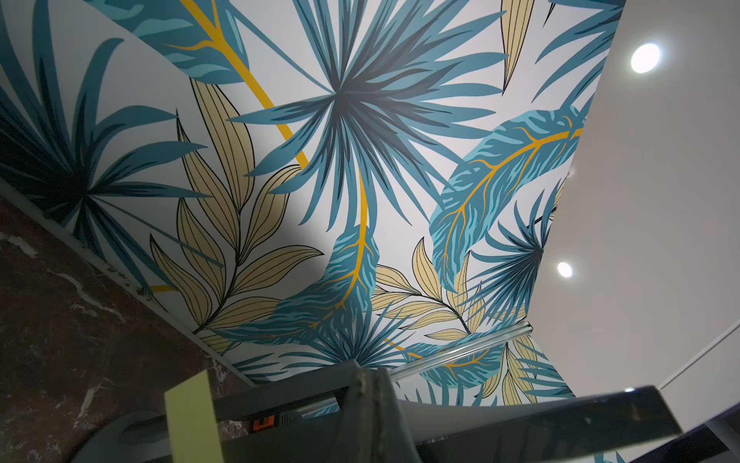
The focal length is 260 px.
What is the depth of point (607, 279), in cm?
66.5
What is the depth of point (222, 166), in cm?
41.8
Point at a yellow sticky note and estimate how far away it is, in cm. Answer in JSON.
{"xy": [188, 402], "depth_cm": 11.2}
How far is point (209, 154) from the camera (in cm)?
40.3
